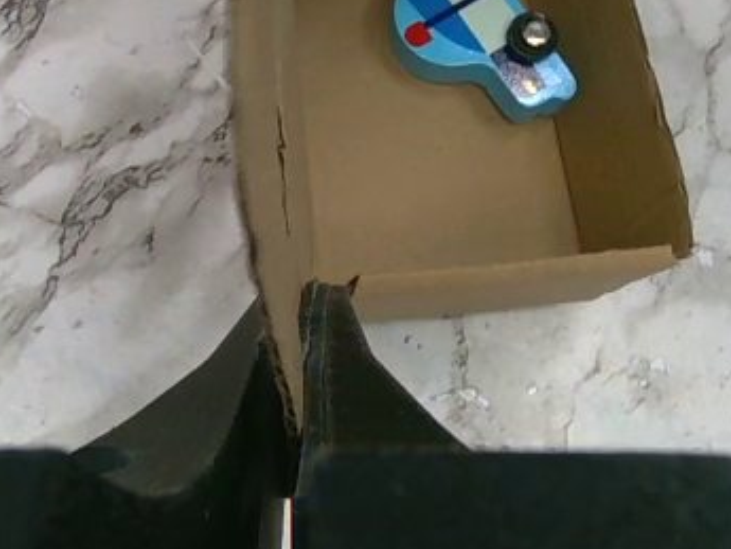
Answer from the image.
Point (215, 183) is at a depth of 26.1 cm.
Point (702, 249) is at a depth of 29.7 cm.
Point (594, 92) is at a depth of 26.2 cm.
